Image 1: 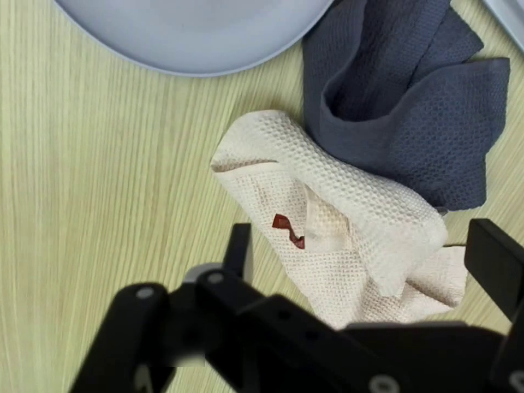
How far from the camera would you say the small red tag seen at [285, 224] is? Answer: About 36.7cm.
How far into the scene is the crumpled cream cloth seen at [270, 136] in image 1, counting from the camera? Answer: About 31.6cm.
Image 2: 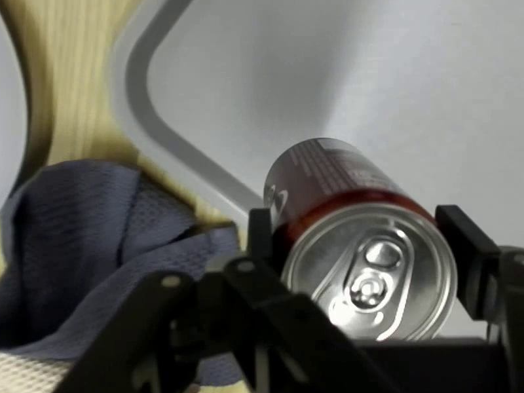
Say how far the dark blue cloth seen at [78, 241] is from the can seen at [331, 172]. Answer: About 22.5cm.
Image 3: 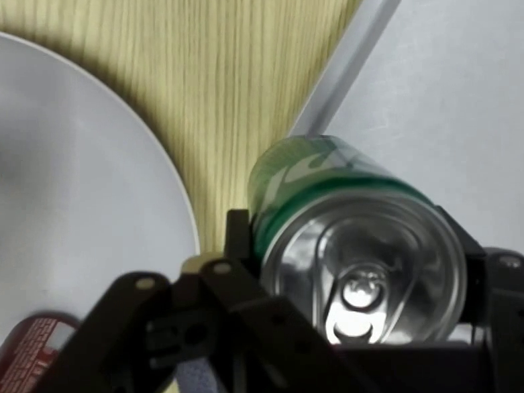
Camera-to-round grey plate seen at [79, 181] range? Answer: About 28.5cm.
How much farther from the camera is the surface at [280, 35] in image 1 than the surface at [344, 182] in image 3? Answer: 17.4cm.
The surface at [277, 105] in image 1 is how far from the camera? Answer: About 35.0cm.
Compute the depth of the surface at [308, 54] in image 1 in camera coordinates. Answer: About 31.1cm.
